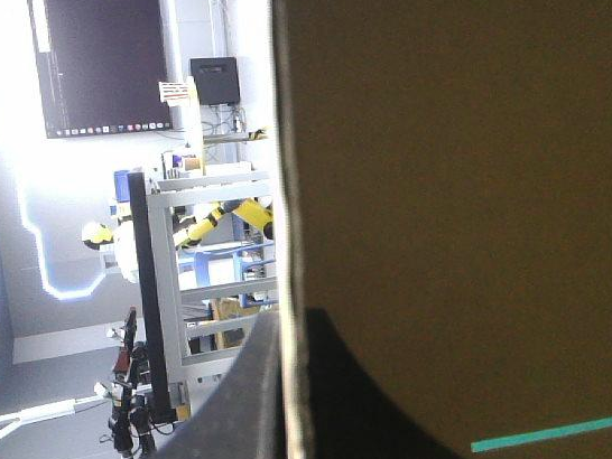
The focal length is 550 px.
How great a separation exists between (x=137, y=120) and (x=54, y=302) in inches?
82.08

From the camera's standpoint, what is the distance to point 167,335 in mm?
1862

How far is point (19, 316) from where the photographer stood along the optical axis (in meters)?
5.688

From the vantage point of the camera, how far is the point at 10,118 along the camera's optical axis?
524.9 cm

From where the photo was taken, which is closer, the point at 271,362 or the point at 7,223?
the point at 271,362

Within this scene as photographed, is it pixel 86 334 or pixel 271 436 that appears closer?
pixel 271 436

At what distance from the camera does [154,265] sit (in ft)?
5.862

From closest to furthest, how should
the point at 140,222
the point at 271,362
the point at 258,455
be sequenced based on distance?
the point at 258,455 < the point at 271,362 < the point at 140,222

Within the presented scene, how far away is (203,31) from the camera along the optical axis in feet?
18.426

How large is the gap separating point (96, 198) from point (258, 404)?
5962mm

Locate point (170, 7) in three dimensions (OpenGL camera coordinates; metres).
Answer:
(-1.358, 2.242, -5.476)

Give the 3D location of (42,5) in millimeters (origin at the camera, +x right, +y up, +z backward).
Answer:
(-2474, 2111, -5086)

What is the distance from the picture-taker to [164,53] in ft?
18.080

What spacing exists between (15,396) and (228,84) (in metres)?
3.539

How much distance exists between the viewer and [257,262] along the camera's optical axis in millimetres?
5410

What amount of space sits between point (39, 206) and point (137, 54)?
181.1cm

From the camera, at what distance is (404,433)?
0.242 ft

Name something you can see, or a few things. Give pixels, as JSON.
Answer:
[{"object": "board", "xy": [460, 187]}]
